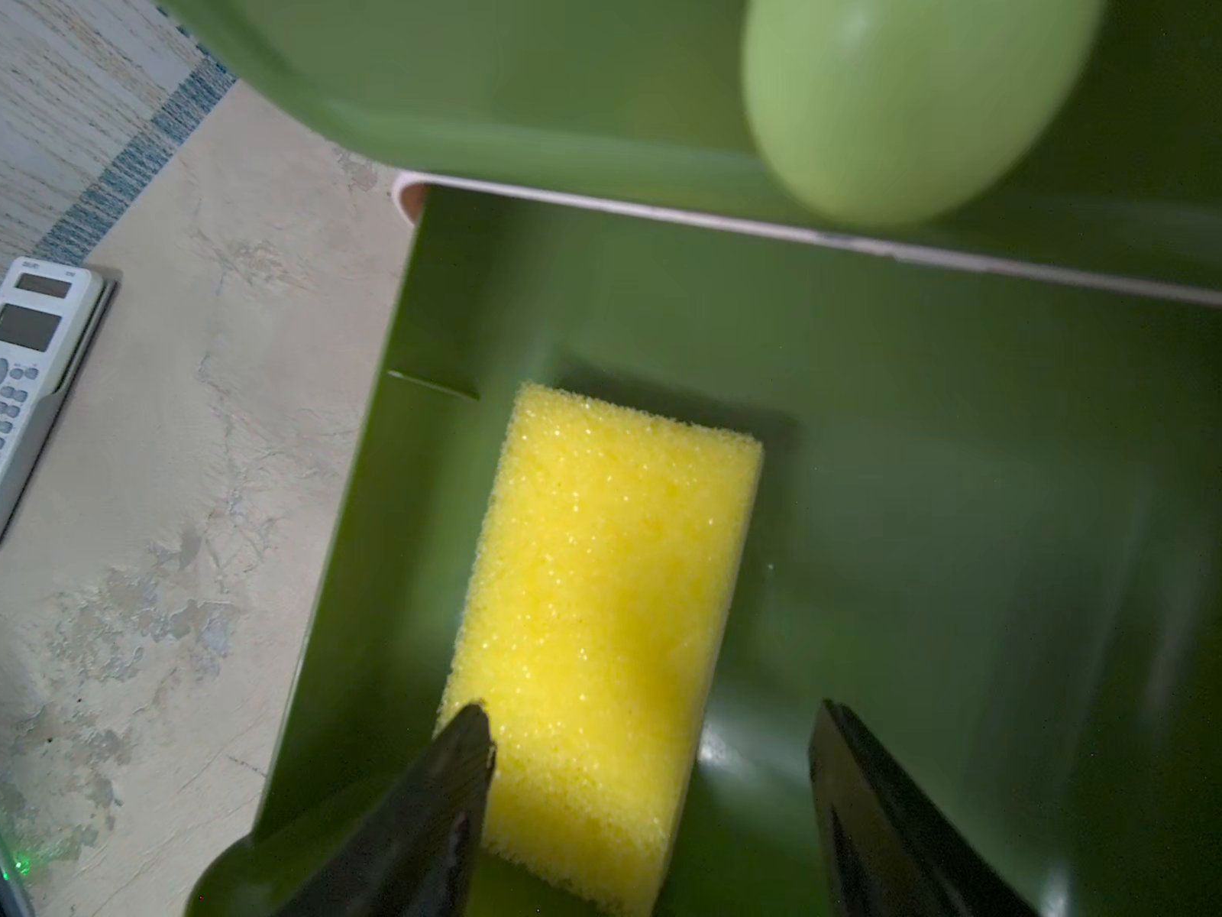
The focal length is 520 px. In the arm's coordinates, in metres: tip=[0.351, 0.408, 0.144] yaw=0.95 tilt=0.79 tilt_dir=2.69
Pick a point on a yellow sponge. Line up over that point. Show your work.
Yellow sponge: pixel (625, 491)
Where the gripper would land: (679, 718)
Offset right in the image ≈ -0.012 m
Offset up in the image ≈ 0.051 m
Image right, in the arm's axes = (cos(yaw), sin(yaw)) = (cos(0.95), sin(0.95)) = (0.582, 0.813)
Image up, in the arm's axes = (-sin(yaw), cos(yaw)) = (-0.813, 0.582)
Move = offset right × image right + offset up × image up = -0.012 × (0.582, 0.813) + 0.051 × (-0.813, 0.582) = (-0.048, 0.020) m
Target = tip + move = (0.351, 0.408) + (-0.048, 0.020) = (0.303, 0.428) m
Distance to move = √((-0.048)² + 0.020²) = 0.052 m
Already lined up (within 0.02 m)? 0.052 ≥ 0.02, so no
